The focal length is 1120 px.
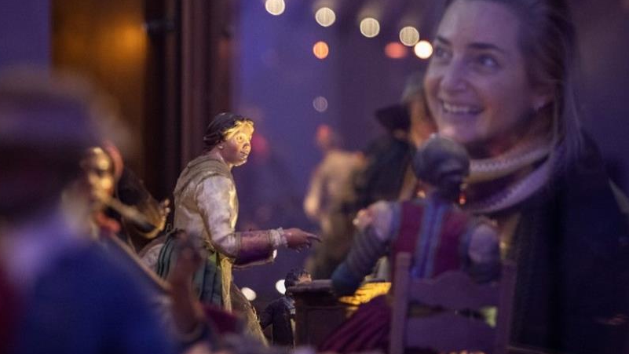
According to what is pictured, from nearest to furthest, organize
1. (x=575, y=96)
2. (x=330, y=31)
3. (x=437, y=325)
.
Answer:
(x=437, y=325)
(x=575, y=96)
(x=330, y=31)

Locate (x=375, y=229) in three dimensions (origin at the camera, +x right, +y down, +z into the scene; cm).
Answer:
(21, 18, 378)

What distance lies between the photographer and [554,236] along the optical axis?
5606mm

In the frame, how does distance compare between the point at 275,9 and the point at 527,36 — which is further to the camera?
the point at 275,9

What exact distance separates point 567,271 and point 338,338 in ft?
7.07

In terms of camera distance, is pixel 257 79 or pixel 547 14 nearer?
pixel 547 14

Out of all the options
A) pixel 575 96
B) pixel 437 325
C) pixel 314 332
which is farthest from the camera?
pixel 575 96

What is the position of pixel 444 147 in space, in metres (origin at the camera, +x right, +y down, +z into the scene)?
(0.44, -0.10, 3.79)

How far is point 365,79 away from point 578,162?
1994 mm

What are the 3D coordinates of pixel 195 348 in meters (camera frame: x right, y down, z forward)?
(-0.25, 0.36, 2.36)

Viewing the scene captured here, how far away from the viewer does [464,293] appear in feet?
11.5

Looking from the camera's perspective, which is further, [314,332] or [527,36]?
[527,36]

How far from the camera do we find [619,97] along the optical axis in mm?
5235

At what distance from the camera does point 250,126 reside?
17.2 feet

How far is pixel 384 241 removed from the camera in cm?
377

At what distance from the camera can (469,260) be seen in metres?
3.72

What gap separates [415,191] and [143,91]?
362 cm

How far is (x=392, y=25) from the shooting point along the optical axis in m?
6.93

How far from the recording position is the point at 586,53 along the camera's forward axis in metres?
5.43

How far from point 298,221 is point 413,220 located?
4379mm

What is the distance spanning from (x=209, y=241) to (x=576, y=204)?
71.5 inches

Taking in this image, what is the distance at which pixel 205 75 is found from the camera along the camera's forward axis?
878 centimetres

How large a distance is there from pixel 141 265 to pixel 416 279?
0.94 meters
